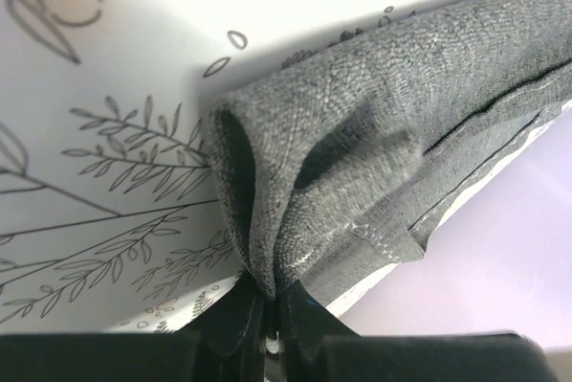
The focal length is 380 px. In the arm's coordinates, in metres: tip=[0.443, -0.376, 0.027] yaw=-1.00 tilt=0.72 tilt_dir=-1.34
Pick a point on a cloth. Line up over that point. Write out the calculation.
Cloth: at (344, 152)
Where the gripper would land: (264, 260)
Offset right in the picture ≈ 0.020 m
Offset up in the picture ≈ 0.063 m
Picture right, in the arm's axes = (cos(yaw), sin(yaw)) = (cos(-1.00), sin(-1.00)) = (0.540, -0.841)
Picture up, in the arm's axes = (-sin(yaw), cos(yaw)) = (0.841, 0.540)
Move = offset right × picture right + offset up × picture up = 0.020 × (0.540, -0.841) + 0.063 × (0.841, 0.540) = (0.064, 0.017) m
New position = tip + move = (0.443, -0.376) + (0.064, 0.017) = (0.507, -0.359) m
Distance to move = √(0.064² + 0.017²) = 0.066 m
Lined up already (within 0.02 m)? 0.066 ≥ 0.02, so no
